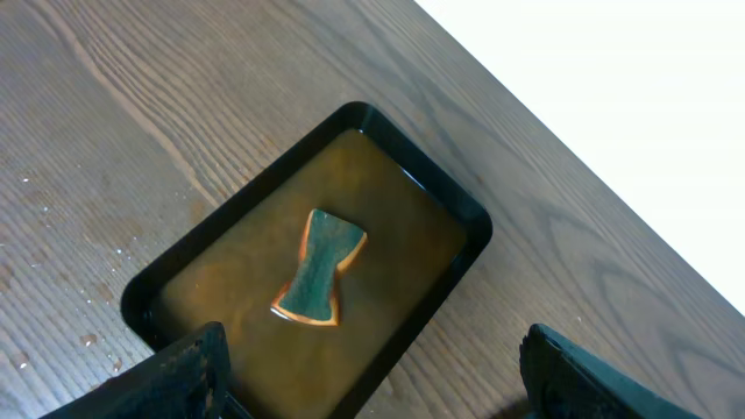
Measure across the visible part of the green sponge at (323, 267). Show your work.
Real size ≈ 9.0 cm
Edges: (301, 321), (343, 220)
Size in the image = √((343 - 301)² + (321 - 220)²) = 109 px
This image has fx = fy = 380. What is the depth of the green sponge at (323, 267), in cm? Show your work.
Distance = focal length · real size / size in the image = 380 · 9.0 / 109 = 31.4 cm
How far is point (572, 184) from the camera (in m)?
0.446
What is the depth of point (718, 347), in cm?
42.2
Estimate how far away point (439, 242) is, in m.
0.377
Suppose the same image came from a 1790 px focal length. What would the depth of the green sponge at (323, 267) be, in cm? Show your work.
Distance = focal length · real size / size in the image = 1790 · 9.0 / 109 = 147.8 cm
